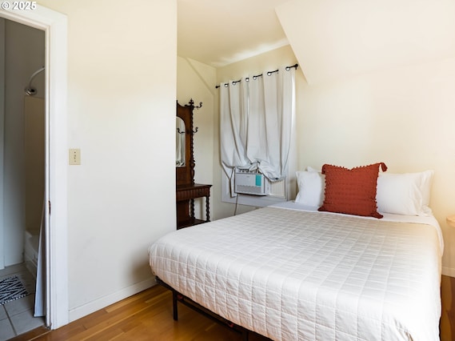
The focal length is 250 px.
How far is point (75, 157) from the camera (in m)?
1.711
